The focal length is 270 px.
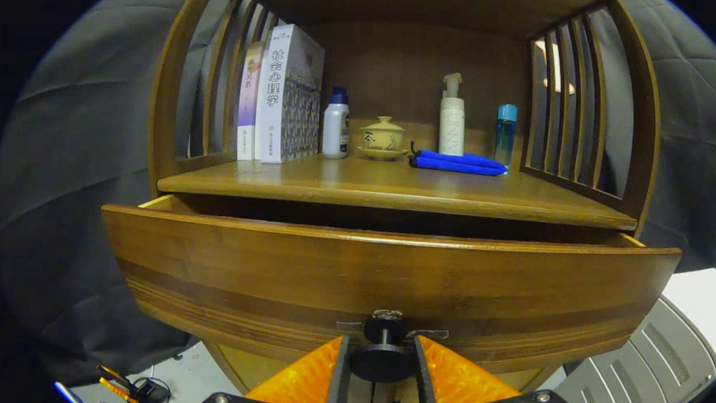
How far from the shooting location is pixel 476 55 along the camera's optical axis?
1.481 feet

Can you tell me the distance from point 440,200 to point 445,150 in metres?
0.268

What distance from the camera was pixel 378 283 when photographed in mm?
152

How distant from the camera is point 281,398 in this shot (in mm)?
75

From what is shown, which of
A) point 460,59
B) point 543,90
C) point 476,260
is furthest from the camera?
point 460,59

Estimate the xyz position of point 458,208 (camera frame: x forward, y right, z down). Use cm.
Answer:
(20.3, 7.8, 0.5)

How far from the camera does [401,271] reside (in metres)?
0.148

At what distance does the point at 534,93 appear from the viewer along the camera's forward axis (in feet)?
1.402

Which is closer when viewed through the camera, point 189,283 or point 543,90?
point 189,283

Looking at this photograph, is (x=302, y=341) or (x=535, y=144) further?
(x=535, y=144)

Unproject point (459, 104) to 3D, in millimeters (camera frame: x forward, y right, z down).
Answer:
(415, 169, -195)

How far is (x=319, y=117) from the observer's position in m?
0.491

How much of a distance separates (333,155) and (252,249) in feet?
0.972

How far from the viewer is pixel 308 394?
80 mm

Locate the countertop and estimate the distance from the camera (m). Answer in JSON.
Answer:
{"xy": [373, 187], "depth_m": 0.235}

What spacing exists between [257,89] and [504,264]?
41.3 cm

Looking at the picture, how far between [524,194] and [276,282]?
0.816 feet

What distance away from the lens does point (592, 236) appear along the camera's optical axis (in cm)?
20.2
